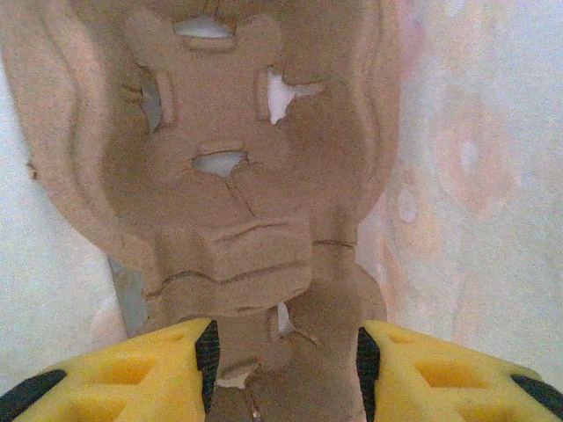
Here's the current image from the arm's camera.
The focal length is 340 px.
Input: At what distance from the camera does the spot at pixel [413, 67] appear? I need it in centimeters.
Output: 14.5
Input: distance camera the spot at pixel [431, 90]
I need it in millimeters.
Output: 149
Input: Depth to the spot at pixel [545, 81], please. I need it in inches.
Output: 6.1
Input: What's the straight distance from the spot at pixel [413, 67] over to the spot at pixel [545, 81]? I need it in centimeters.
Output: 6.5
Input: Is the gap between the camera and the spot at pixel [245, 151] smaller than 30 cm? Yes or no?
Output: yes
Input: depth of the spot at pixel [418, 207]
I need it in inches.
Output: 6.5
